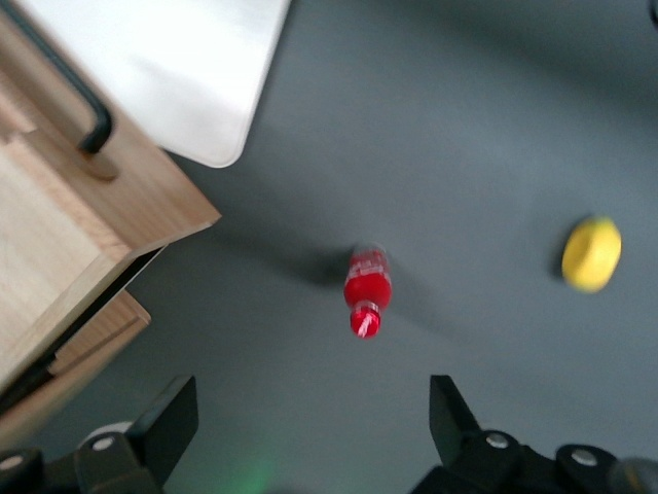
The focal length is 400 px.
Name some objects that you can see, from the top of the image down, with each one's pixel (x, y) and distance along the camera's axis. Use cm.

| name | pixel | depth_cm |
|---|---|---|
| wooden drawer cabinet | [73, 219] | 23.1 |
| yellow lemon | [592, 251] | 46.3 |
| red plastic bottle | [367, 290] | 40.1 |

